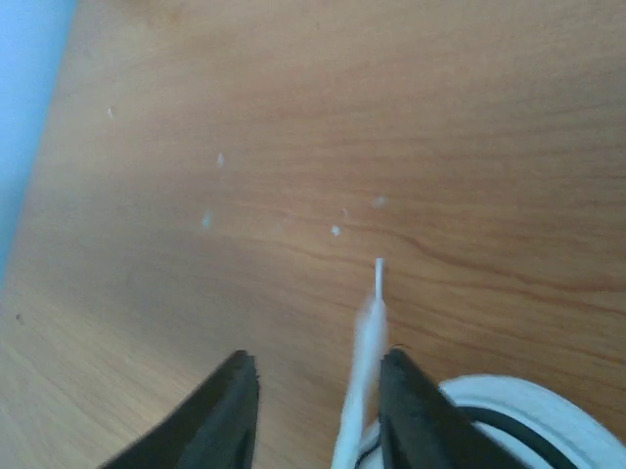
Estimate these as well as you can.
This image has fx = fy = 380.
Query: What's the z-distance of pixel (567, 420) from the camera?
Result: About 85 millimetres
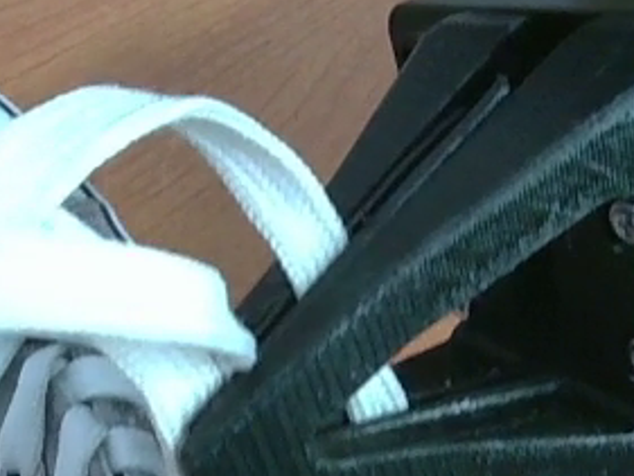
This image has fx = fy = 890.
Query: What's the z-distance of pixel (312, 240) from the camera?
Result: About 111 millimetres
